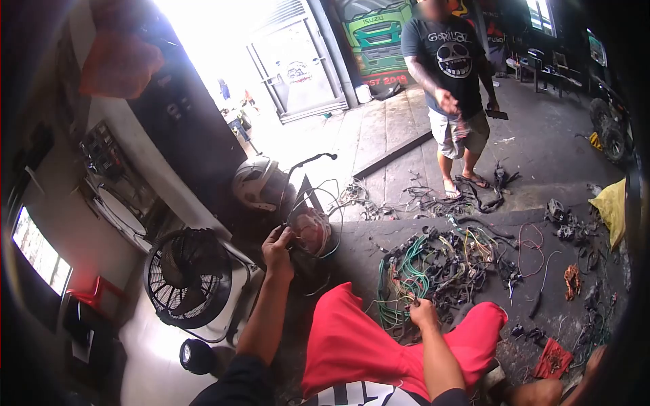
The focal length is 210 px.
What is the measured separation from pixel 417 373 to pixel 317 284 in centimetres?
86.3

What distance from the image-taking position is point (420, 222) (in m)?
1.17

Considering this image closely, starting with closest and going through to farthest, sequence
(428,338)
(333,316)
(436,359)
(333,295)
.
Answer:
1. (436,359)
2. (428,338)
3. (333,316)
4. (333,295)

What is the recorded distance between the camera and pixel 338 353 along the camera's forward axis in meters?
0.41

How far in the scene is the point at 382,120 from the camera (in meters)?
2.91

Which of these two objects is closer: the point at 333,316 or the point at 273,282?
the point at 273,282

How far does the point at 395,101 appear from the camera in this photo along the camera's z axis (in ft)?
10.50

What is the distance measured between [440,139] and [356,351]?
4.416 ft

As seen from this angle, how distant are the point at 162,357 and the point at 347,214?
7.022ft

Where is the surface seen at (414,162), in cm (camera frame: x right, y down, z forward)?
(95.0, -42.8, 200.8)

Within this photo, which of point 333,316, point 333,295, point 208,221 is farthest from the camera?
point 208,221

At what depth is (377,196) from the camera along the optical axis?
1938 millimetres

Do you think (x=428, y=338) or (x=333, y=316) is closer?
(x=428, y=338)

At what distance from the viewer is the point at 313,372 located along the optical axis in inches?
15.27

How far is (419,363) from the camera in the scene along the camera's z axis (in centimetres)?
34.8

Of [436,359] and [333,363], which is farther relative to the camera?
[333,363]

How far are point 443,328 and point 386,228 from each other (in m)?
0.69

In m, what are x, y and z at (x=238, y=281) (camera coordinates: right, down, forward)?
(-0.522, 0.479, 1.148)

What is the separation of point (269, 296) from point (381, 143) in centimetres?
247.9

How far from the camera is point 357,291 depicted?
1.01 m

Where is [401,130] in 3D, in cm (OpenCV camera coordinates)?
(104.0, -97.4, 254.7)

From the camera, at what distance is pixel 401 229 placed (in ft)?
3.96

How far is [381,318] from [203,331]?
3.464 ft
